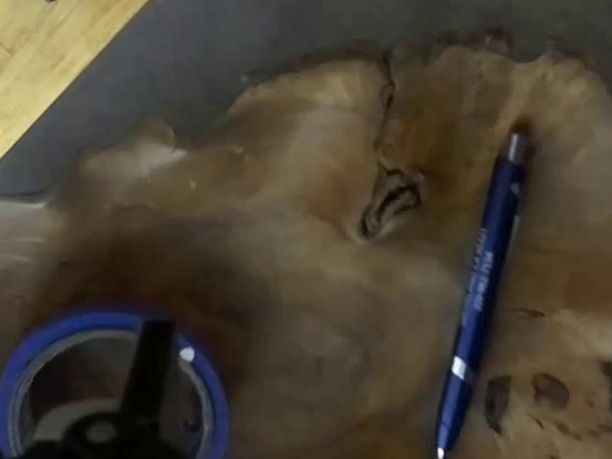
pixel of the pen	column 477, row 303
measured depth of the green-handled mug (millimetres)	not in view
